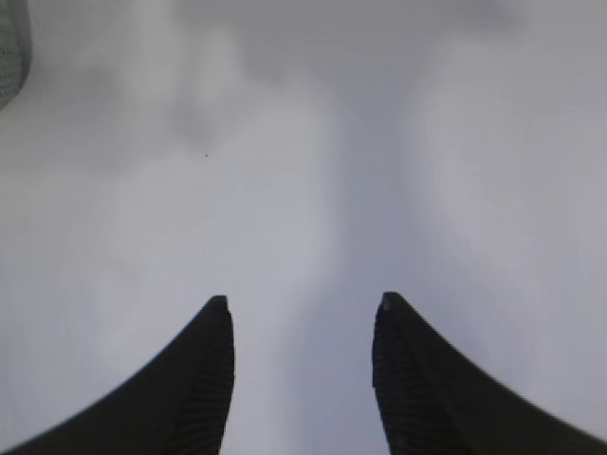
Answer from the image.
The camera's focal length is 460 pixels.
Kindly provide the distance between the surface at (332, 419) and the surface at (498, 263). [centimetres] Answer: 14.6cm
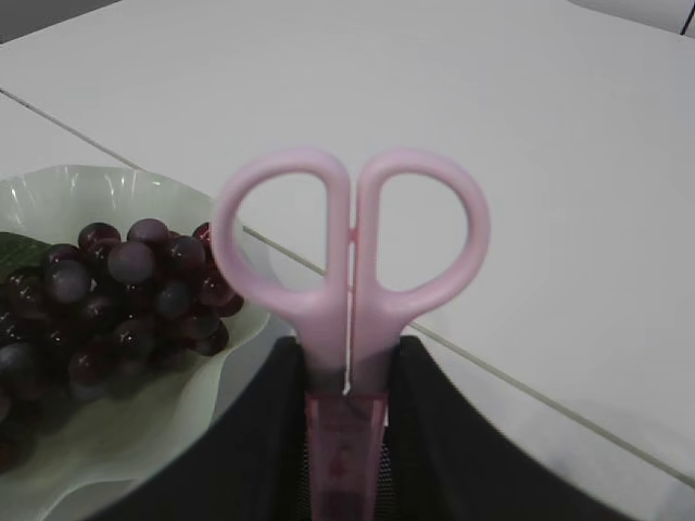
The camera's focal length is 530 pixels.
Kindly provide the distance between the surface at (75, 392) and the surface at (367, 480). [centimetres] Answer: 16.2cm
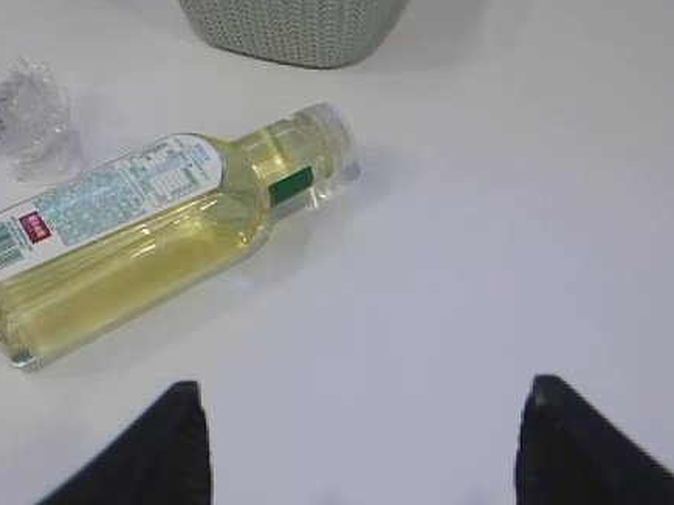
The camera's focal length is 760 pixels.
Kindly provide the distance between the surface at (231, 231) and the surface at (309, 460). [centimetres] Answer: 12.0cm
